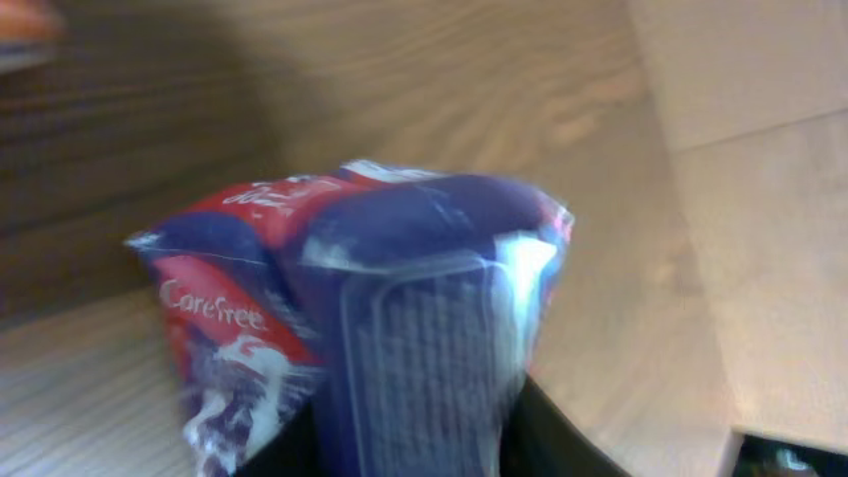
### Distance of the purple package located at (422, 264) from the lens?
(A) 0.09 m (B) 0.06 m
(B)

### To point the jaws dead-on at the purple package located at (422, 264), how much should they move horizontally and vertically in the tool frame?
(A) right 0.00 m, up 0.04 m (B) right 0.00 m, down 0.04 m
(A)

